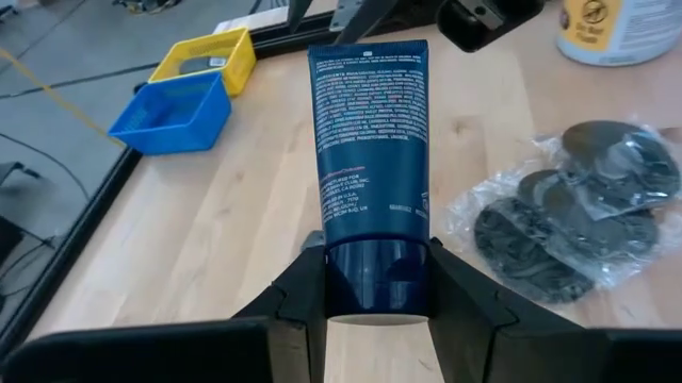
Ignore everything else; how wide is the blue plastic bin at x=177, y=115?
16.6 cm
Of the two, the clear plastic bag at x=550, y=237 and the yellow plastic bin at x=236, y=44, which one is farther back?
the yellow plastic bin
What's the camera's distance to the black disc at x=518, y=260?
25.5 cm
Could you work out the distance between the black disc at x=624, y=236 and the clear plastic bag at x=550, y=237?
4.8 cm
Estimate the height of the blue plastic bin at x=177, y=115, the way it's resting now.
5.6 cm
